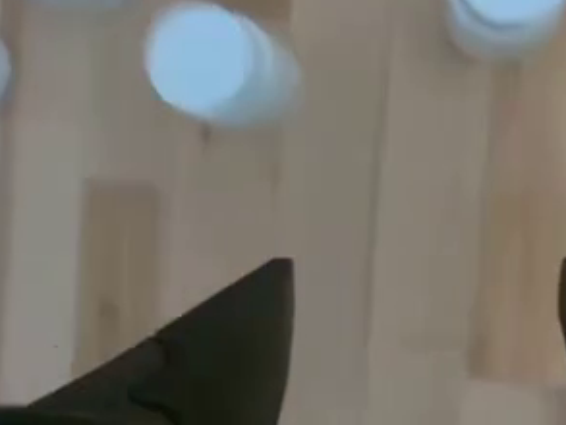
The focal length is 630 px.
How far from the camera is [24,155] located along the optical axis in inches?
11.83

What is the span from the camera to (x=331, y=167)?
268 mm

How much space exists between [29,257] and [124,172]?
0.198ft

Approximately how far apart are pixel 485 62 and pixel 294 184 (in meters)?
0.10

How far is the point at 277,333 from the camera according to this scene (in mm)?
93

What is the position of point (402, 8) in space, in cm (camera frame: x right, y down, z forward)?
(5.0, -8.6, 25.5)

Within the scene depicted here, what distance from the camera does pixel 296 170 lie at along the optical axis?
27.2 cm

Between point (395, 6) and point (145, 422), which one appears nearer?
point (145, 422)

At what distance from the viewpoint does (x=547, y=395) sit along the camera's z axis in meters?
0.26

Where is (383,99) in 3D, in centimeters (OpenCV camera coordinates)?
(4.3, -4.8, 26.0)

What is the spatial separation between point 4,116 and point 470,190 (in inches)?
8.33

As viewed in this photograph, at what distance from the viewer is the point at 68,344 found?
30.4 cm

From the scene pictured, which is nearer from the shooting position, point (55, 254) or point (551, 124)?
point (551, 124)

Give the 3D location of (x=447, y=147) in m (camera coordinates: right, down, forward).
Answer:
(0.069, -0.027, 0.256)

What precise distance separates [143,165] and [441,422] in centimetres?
17.2

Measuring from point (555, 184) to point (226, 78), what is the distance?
0.464 ft

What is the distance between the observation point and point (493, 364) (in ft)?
0.85

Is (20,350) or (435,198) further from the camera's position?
(20,350)

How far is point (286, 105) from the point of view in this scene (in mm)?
258

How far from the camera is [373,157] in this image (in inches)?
10.38

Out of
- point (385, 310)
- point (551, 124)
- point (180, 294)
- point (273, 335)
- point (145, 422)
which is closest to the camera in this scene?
point (145, 422)

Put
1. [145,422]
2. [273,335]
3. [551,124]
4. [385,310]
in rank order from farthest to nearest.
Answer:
[385,310], [551,124], [273,335], [145,422]

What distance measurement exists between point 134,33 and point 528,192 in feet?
0.60
